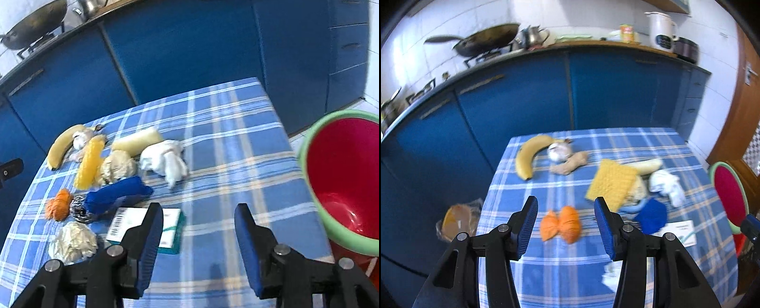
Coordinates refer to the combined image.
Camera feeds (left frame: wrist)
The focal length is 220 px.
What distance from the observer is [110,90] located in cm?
62.5

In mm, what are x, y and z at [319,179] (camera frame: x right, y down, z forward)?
(283, 57, 413)

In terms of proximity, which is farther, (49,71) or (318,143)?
(49,71)

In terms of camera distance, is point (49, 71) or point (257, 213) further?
point (49, 71)

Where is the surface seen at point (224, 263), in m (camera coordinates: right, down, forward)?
(0.034, 0.111, 0.199)

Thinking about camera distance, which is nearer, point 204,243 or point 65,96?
point 204,243

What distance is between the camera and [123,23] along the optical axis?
0.514 metres

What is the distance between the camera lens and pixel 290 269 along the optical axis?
0.197ft

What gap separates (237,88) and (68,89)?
1.620 feet

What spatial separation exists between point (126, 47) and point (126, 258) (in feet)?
2.029

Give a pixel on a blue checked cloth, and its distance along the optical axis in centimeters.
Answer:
(231, 149), 31.2 centimeters

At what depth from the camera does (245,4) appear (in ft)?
1.856

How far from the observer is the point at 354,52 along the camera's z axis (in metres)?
0.795

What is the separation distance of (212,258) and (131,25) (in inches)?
23.50

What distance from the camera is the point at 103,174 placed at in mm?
306

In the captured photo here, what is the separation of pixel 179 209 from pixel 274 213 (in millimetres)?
107

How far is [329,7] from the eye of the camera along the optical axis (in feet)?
2.023

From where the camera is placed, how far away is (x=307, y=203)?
0.214 metres
